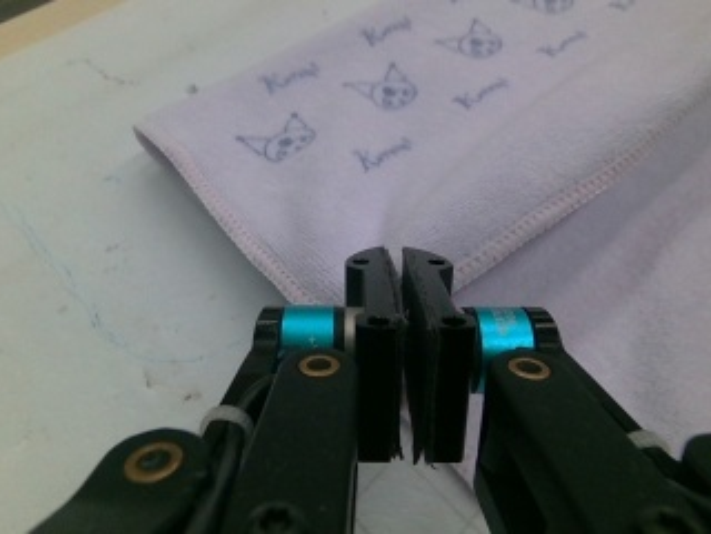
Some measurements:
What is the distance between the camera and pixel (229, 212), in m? About 0.165 m.
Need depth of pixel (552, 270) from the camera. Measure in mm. Close to 162 mm.
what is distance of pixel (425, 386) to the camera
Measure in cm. 8.3 cm, roughly.
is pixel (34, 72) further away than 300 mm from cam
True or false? False
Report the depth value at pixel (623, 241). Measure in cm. Close to 16.8 cm.
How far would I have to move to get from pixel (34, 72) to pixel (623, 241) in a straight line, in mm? The distance is about 269 mm.
